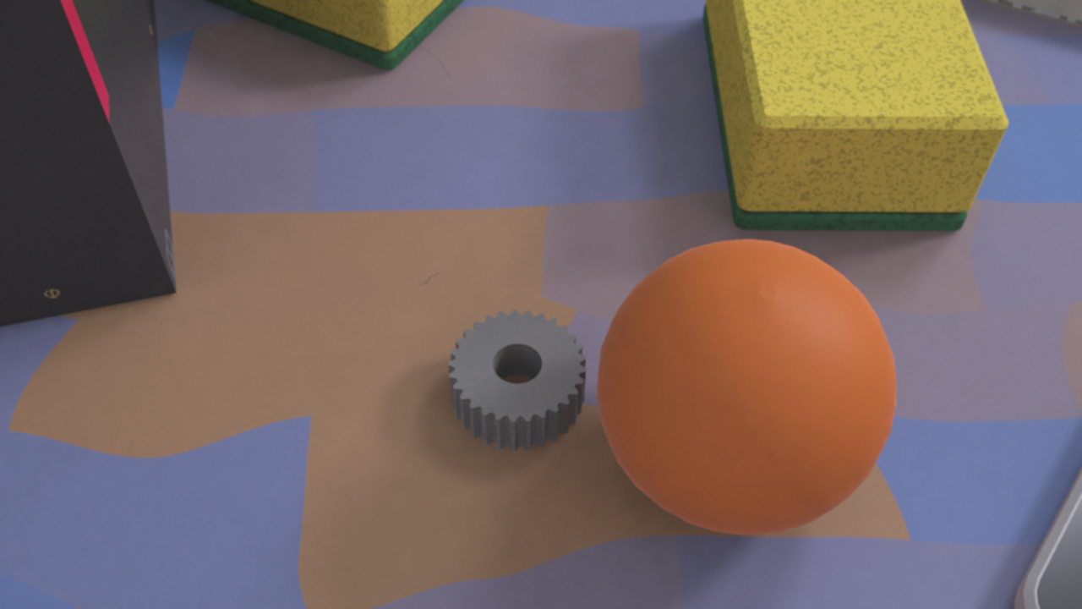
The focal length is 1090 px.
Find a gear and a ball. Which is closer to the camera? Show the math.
Gear: pixel (517, 403), depth ~ 22.9 cm
Ball: pixel (746, 386), depth ~ 18.4 cm
Comparison: 18.4 < 22.9
Closer: ball
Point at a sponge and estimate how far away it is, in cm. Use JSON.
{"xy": [851, 112], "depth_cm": 24.9}
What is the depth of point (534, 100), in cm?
30.7
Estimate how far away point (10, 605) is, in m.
0.213
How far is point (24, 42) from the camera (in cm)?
20.1
